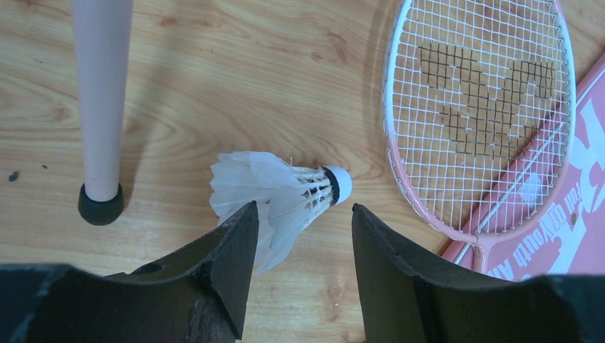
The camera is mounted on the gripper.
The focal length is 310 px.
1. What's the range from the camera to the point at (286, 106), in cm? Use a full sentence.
In this image, the depth of the point at (286, 106) is roughly 20.7 cm.
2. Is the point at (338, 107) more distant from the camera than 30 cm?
no
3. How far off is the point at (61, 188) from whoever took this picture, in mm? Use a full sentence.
The point at (61, 188) lies at roughly 161 mm from the camera.
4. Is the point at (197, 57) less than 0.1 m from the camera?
no
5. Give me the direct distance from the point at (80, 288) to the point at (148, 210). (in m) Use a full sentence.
The 3D distance between the point at (80, 288) and the point at (148, 210) comes to 0.156 m.
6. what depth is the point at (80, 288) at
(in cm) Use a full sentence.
The depth of the point at (80, 288) is 3.5 cm.
